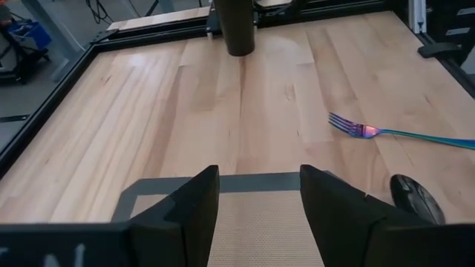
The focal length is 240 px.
The gripper tips — how far from the dark cylinder?
That's about 41.6 cm.
Left/right offset of the blue handle with respect to the end effector?
My estimate is 25.2 cm to the right.
How far ahead of your fingertips is the blue handle, counting only the way the gripper faces?
18.4 cm in the pointing direction.
